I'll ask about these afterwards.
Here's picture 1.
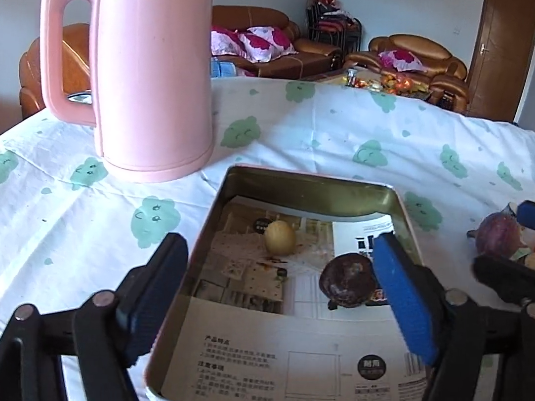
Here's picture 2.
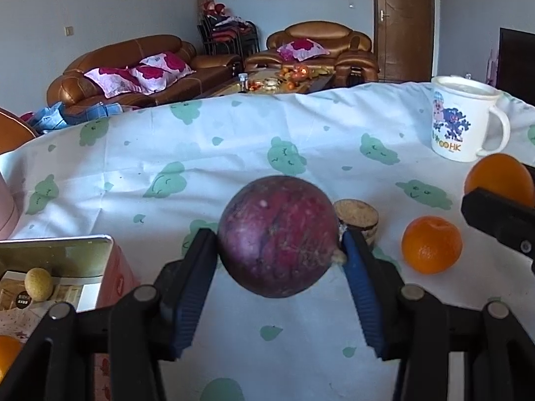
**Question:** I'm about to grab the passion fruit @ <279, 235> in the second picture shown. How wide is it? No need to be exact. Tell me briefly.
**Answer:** Roughly 0.05 m.

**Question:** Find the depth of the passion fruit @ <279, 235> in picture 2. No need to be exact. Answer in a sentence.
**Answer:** I'd estimate 0.10 m.

